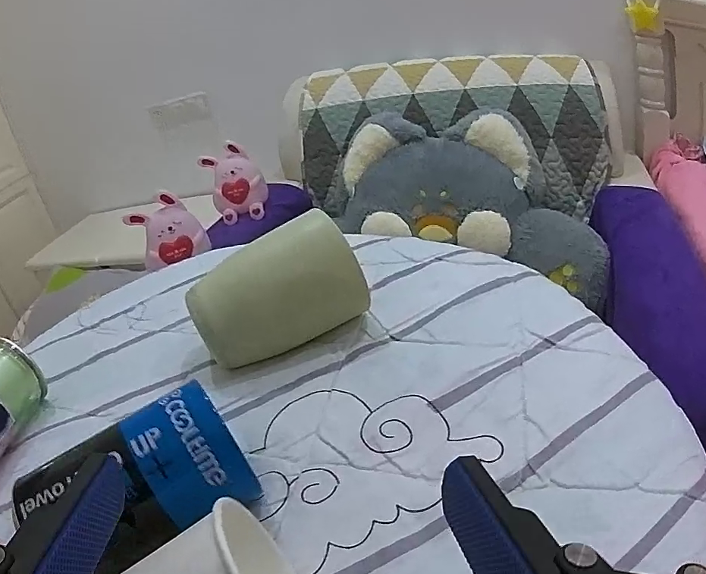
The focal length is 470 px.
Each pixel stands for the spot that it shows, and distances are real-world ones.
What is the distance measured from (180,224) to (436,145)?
0.472m

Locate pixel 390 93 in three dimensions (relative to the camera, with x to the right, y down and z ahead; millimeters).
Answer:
(92, -416, 950)

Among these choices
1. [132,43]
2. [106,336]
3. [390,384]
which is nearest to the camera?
[390,384]

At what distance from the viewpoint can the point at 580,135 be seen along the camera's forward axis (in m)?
0.808

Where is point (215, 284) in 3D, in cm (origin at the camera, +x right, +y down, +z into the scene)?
(-8.4, -0.2, 28.0)

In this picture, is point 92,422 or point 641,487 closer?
point 641,487

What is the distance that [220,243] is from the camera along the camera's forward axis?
2.726ft

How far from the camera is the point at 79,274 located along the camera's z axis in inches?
47.00

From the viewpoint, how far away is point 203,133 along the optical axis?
134.1 centimetres

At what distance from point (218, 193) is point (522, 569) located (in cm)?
93.0

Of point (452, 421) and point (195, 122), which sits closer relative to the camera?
point (452, 421)

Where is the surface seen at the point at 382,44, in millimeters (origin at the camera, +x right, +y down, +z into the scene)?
(90, -591, 1034)

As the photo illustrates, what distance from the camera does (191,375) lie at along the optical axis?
303 millimetres

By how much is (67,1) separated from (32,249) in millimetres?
1119

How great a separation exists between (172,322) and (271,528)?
22.2 centimetres

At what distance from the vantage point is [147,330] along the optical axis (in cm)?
36.2

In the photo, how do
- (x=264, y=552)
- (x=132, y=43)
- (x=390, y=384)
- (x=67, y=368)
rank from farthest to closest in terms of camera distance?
(x=132, y=43) → (x=67, y=368) → (x=390, y=384) → (x=264, y=552)

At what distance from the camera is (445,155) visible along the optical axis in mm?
813

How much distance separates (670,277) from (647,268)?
38 millimetres

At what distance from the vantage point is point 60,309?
43.00 inches

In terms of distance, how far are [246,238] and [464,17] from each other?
0.714 m

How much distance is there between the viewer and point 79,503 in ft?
0.255

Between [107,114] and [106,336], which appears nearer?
[106,336]
